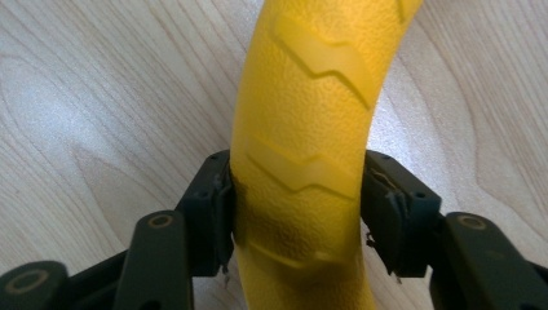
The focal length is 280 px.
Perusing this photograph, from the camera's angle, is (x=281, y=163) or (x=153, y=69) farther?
(x=153, y=69)

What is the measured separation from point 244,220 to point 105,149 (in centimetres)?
7.2

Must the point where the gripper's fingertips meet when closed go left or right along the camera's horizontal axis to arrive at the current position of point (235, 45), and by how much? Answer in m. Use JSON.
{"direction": "left", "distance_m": 0.023}

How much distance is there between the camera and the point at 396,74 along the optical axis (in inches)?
4.20

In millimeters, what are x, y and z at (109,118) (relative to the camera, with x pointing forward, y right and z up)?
(108, -63, 14)

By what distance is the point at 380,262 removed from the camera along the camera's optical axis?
117 mm

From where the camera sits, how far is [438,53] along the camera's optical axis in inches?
4.14

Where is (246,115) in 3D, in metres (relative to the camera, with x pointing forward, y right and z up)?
(0.067, -0.006, 0.009)

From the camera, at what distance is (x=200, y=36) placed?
0.103 meters

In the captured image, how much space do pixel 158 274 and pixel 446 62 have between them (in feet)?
0.384

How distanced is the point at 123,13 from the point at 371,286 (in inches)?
5.77

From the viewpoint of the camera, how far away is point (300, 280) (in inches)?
2.63

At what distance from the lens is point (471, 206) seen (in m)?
0.114

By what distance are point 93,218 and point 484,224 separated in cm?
13.1

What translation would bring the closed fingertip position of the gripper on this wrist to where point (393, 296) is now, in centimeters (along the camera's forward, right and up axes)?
(0.8, 4.3, -5.4)

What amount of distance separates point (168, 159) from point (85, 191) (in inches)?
1.44

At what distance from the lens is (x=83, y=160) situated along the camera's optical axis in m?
0.110

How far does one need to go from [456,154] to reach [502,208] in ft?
0.101

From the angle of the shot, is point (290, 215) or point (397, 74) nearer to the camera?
point (290, 215)

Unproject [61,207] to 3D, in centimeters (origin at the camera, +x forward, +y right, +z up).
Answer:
(11.3, -8.6, -2.1)

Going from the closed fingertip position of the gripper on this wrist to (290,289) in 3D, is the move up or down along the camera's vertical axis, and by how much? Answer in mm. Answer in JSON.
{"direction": "down", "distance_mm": 26}

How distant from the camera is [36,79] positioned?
0.106m

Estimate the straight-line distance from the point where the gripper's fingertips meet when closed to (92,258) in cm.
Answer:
9.2

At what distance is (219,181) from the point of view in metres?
0.072

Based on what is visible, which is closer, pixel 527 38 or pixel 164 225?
pixel 164 225
